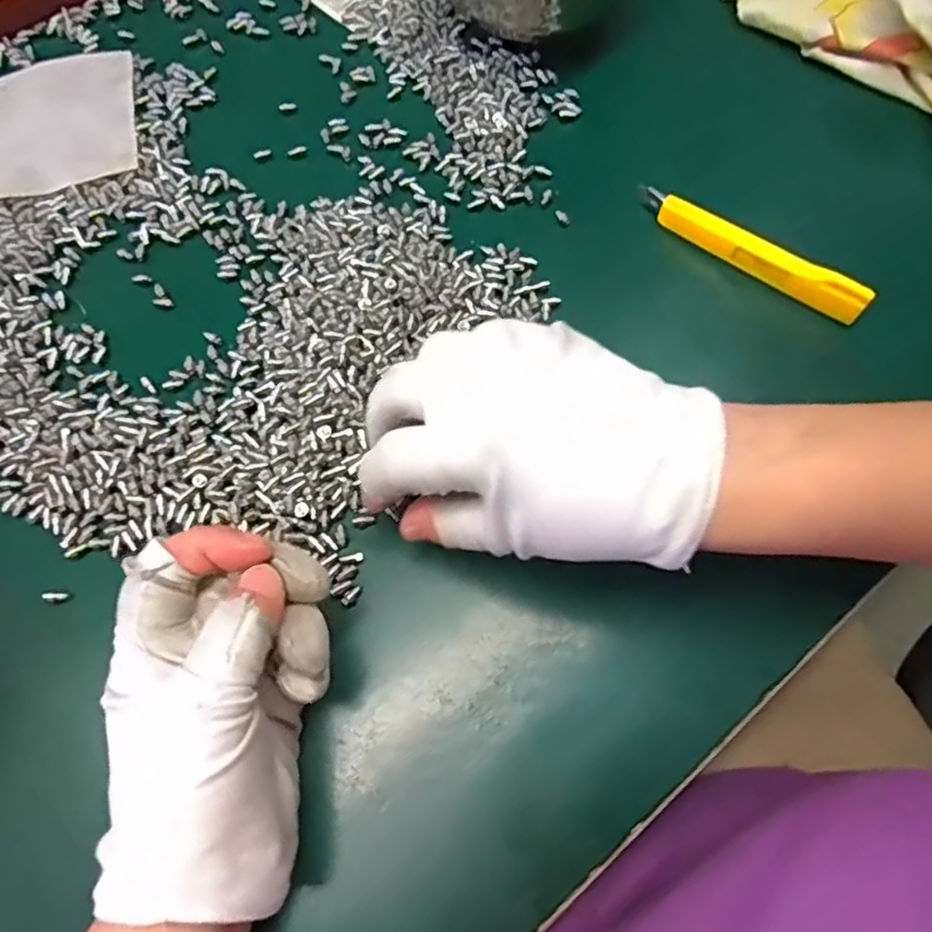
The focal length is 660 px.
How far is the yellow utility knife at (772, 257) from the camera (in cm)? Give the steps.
Opposite edges: (641, 190), (869, 305)
Actual span across the view ≈ 13.2 cm
Apparent span = √((869 - 641)² + (305 - 190)²) = 255 px
Depth = focal length · actual span / apparent span = 660 · 13.2 / 255 = 34.2 cm
